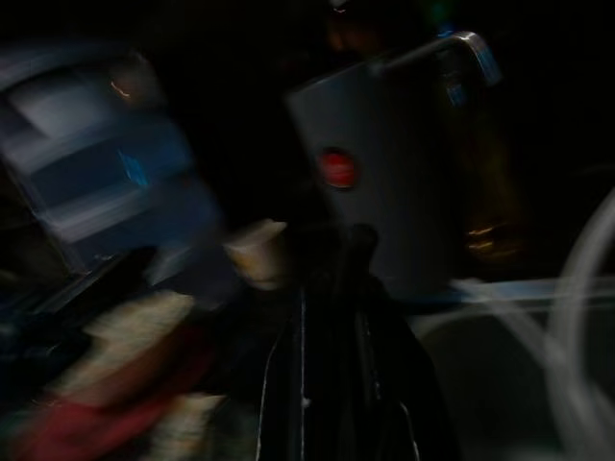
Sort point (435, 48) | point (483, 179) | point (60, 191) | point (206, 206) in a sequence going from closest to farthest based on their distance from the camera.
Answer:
point (435, 48) → point (483, 179) → point (60, 191) → point (206, 206)

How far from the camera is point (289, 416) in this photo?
63 mm

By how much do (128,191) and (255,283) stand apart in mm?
222

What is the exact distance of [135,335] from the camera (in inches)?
17.77

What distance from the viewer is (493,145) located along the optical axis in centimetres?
38.1

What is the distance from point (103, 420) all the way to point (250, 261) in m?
0.261

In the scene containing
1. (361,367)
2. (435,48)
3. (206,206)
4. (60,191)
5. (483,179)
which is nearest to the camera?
(361,367)

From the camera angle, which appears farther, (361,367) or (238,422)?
(238,422)

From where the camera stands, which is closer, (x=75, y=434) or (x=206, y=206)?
(x=75, y=434)

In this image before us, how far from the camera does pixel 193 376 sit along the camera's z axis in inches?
16.85

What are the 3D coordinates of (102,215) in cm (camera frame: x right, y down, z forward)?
(-26.7, -0.8, 51.1)

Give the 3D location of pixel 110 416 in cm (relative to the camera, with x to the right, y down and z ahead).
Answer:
(-20.2, 20.5, 40.3)

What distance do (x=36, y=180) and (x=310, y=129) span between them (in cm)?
38.0

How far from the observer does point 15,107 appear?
0.490 meters

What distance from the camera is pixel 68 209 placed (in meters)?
0.508

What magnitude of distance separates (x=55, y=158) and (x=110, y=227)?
0.368 ft

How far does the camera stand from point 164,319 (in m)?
0.470

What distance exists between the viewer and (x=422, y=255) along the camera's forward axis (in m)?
0.391

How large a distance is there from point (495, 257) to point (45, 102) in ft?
1.877

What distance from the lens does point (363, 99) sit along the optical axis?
13.55 inches

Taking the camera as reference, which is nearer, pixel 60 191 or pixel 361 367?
pixel 361 367

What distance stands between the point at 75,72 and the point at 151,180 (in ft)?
0.541

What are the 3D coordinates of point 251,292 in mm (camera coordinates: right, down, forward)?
(-81, 108, 594)
